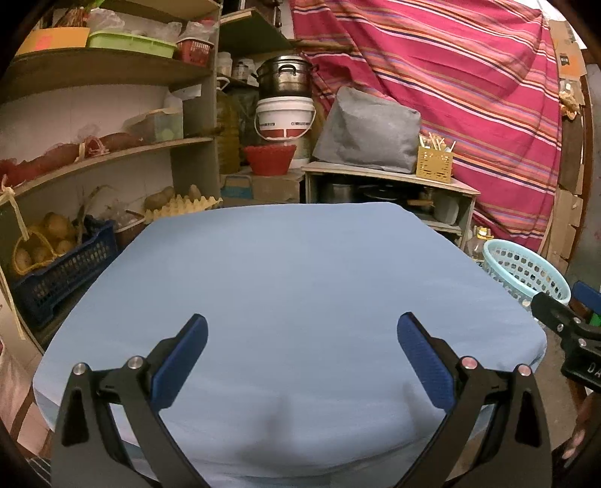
Checking: how far is the red bowl from my camera right now? In mm, please. A rough figure will do. Return JSON.
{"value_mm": 876}
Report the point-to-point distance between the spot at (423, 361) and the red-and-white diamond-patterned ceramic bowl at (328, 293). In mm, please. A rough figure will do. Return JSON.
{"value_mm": null}
What distance is the white bucket at (286, 116) from the camera at? In mm, please. A rough figure will do. Return JSON.
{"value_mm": 976}
what's the real distance the low cabinet at (387, 188) to the spot at (397, 65)
In mm, please. A rough figure will do. Return JSON.
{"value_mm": 699}
